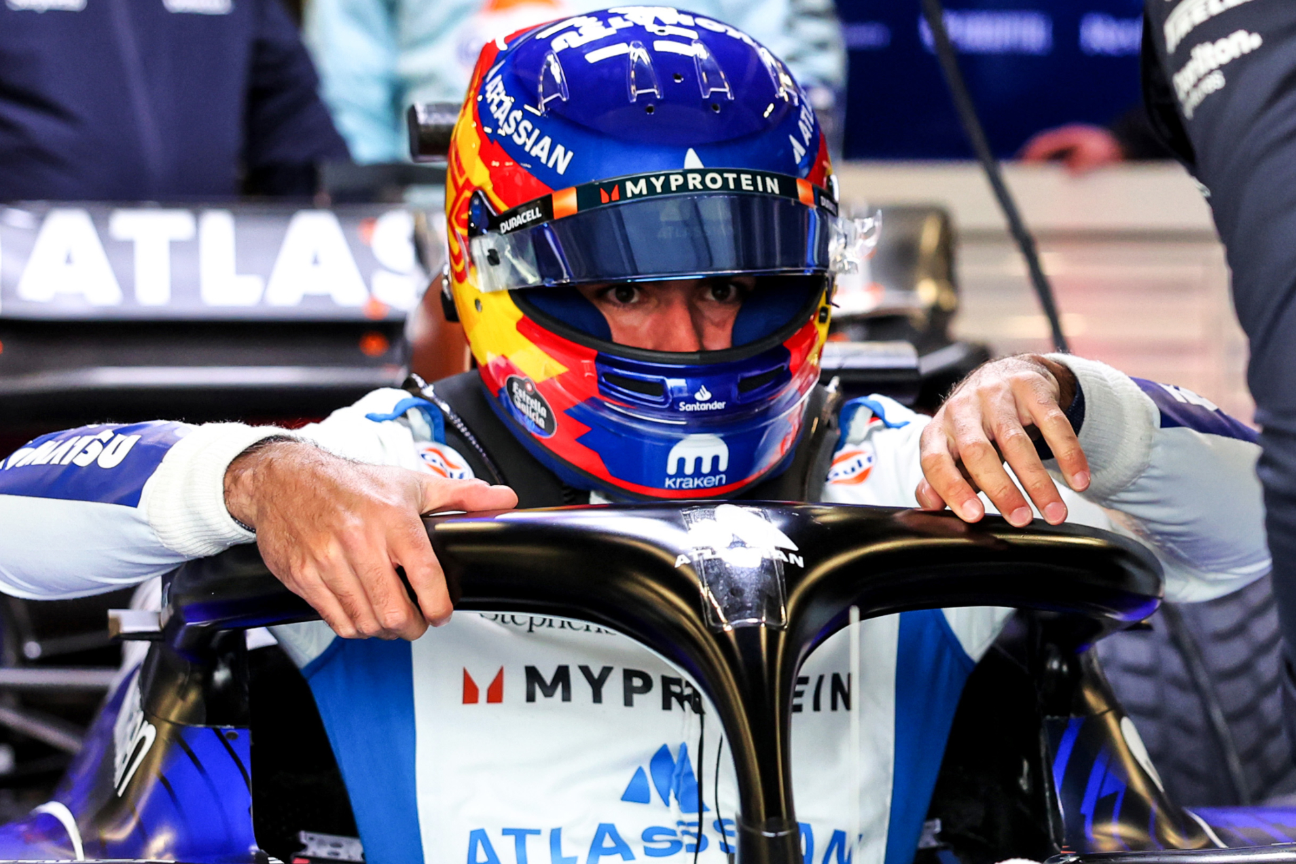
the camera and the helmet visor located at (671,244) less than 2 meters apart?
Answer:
Yes
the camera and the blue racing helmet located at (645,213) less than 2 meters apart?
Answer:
Yes
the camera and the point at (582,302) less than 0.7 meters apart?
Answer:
No
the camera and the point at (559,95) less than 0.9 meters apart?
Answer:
No
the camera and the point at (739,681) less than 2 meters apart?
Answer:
Yes
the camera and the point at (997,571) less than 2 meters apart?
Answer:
Yes
